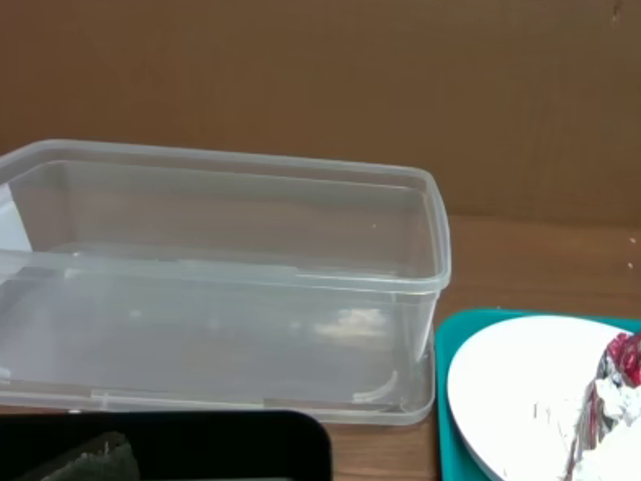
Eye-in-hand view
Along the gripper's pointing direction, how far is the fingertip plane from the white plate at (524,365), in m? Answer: about 0.236 m
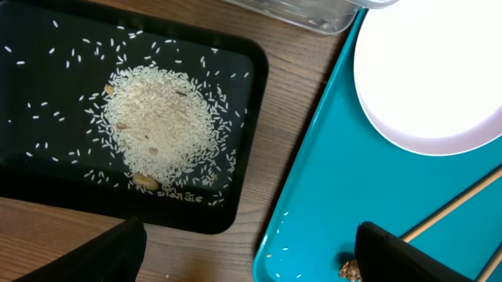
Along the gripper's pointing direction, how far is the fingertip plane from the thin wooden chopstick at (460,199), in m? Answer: about 0.158 m
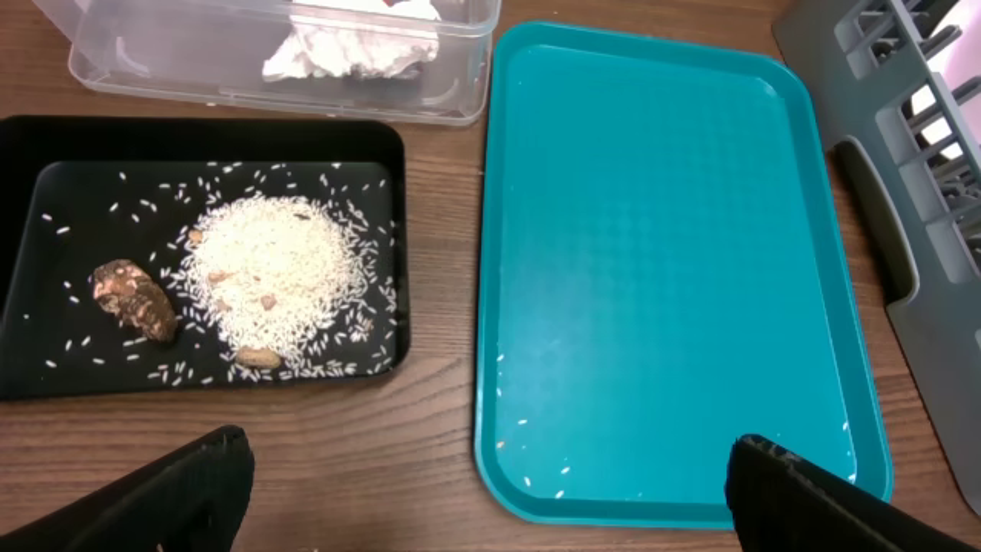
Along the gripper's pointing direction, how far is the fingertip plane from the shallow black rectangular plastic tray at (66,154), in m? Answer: about 0.277 m
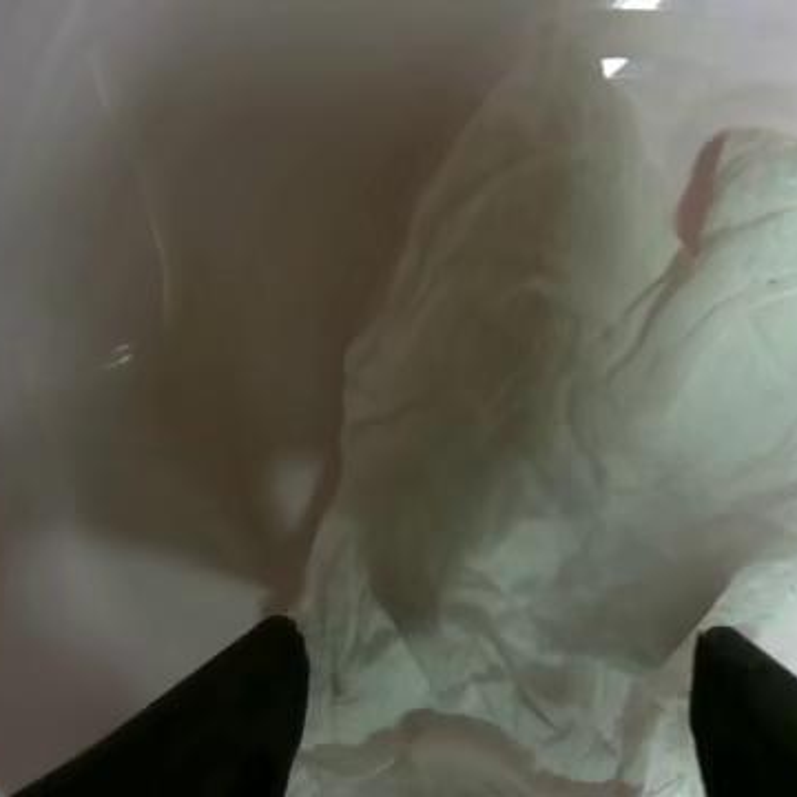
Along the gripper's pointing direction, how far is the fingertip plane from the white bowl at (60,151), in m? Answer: about 0.008 m
